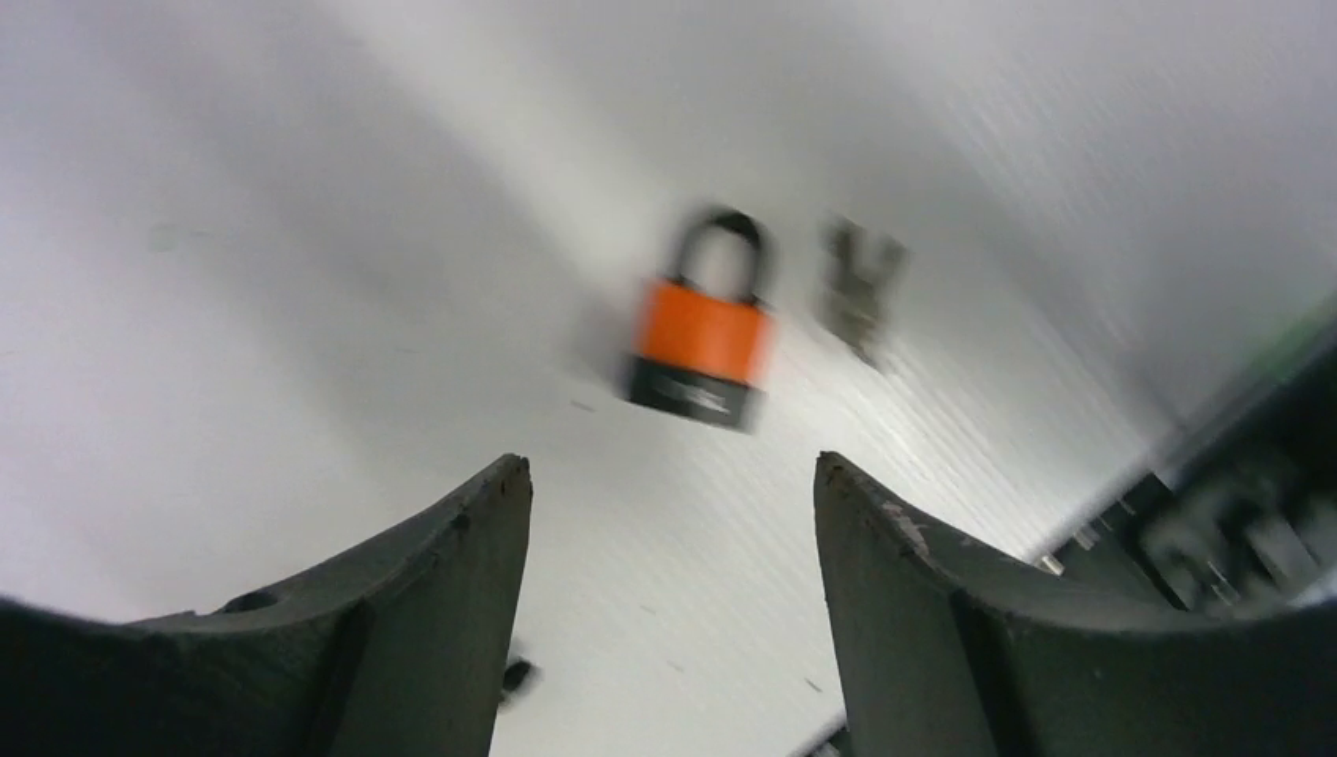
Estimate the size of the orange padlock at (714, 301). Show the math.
Real size: about 7.4 cm
Edge pixels: (686, 415), (737, 212)
Size in pixels = sqrt((737 - 686)^2 + (415 - 212)^2) = 209 px
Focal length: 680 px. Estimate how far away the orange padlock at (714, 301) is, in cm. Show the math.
Depth = focal length * real size / size in pixels = 680 * 7.4 / 209 = 24.1 cm
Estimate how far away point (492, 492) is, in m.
0.119
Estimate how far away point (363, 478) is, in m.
0.249
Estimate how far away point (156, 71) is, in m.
0.222
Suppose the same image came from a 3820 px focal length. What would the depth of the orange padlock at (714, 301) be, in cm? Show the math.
Depth = focal length * real size / size in pixels = 3820 * 7.4 / 209 = 135.3 cm
